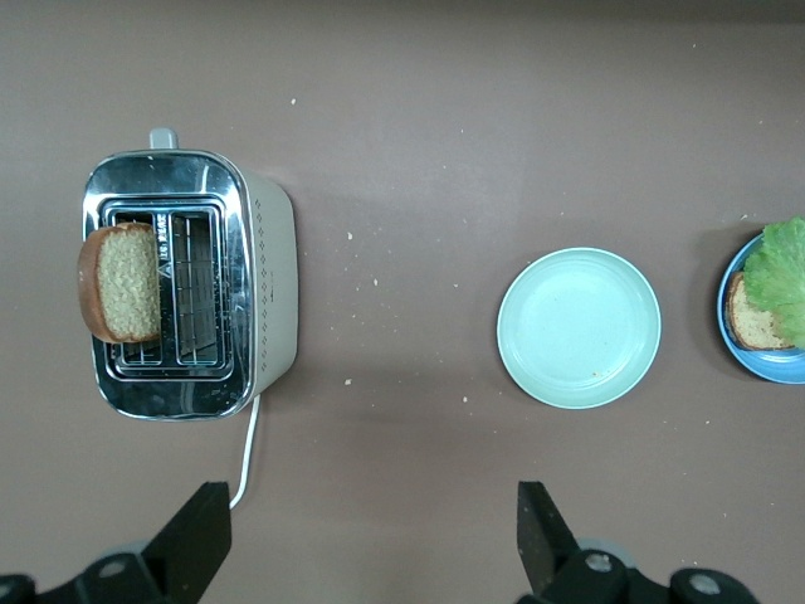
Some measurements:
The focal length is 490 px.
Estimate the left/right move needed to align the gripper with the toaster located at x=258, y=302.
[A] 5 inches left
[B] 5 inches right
[A] 5 inches left
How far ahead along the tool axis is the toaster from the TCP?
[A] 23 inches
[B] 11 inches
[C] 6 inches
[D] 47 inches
[B] 11 inches
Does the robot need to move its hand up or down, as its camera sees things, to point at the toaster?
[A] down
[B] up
[B] up
